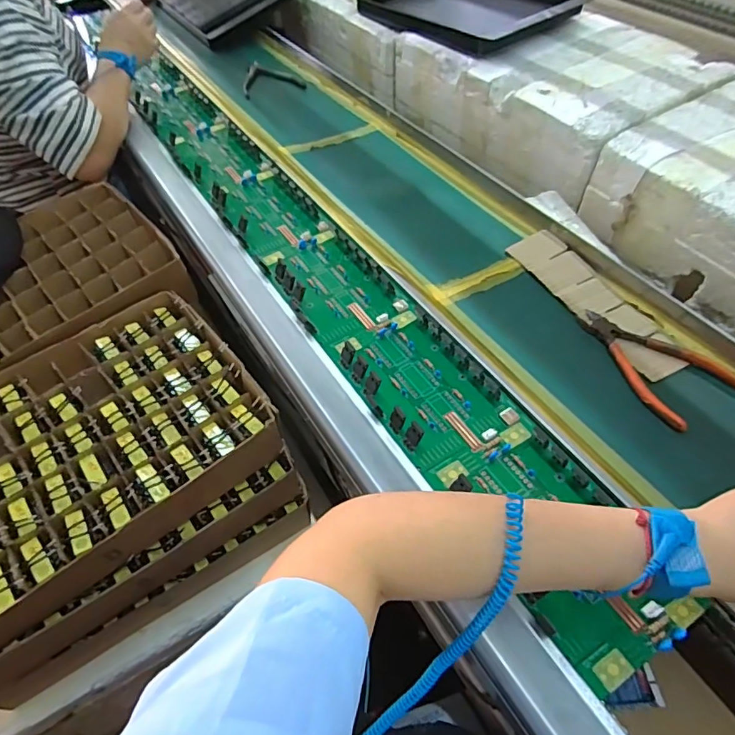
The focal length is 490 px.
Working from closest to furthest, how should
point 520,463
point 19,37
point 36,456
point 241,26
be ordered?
point 520,463, point 36,456, point 19,37, point 241,26

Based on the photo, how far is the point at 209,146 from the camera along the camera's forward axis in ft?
2.685

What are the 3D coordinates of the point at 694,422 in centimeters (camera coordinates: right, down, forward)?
(30.2, 5.2, 46.7)

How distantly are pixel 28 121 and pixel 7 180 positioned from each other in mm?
237

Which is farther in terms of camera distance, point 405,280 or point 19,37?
point 19,37

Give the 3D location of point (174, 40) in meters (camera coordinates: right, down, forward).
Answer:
(-0.427, -0.721, 1.111)

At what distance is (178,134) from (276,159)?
0.744 feet

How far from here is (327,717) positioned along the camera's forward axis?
0.657ft

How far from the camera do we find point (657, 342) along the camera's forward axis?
1.684 feet

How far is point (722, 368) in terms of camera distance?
49.3 cm

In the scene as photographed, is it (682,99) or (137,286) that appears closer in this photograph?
(137,286)

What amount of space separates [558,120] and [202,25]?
833 millimetres

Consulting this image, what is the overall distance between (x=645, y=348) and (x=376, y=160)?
476 mm

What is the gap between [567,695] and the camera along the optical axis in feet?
1.065

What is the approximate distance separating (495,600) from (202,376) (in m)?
0.391

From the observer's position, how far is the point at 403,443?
45.8cm

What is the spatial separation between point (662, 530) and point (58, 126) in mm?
899

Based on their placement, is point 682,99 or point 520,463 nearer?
point 520,463

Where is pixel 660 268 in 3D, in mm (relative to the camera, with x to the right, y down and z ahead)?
(374, -125, 653)

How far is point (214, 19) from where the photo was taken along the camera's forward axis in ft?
3.577

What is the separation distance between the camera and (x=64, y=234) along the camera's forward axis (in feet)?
2.282

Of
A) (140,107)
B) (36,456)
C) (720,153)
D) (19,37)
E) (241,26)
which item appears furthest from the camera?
(241,26)

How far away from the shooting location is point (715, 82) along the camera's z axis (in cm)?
72.2
